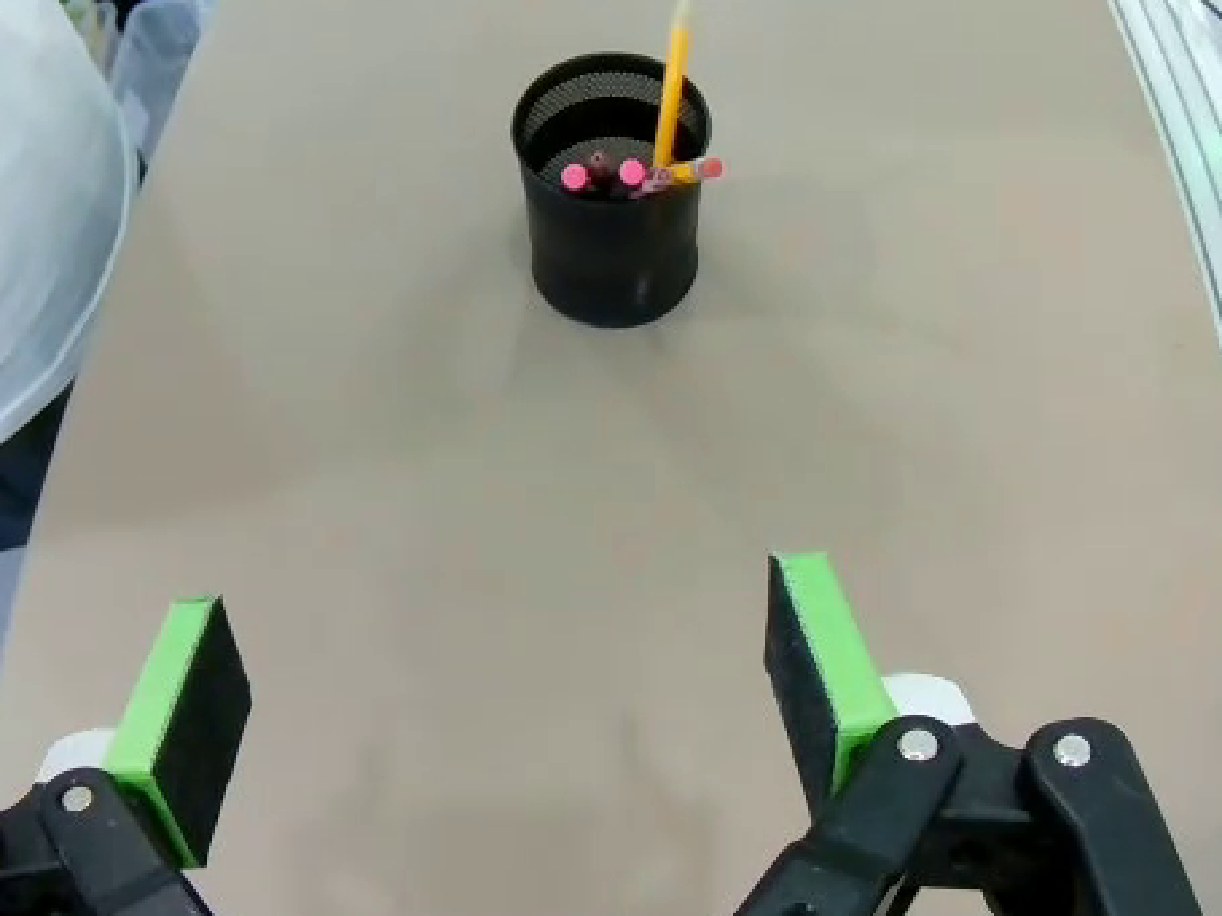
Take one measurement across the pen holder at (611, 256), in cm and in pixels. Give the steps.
Physical span ≈ 12.5 cm
Opposite edges: (590, 58), (630, 326)
Apparent span = √((630 − 590)² + (326 − 58)²) = 271 px
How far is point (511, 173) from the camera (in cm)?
51.3
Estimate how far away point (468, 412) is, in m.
0.448
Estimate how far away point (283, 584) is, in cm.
41.8
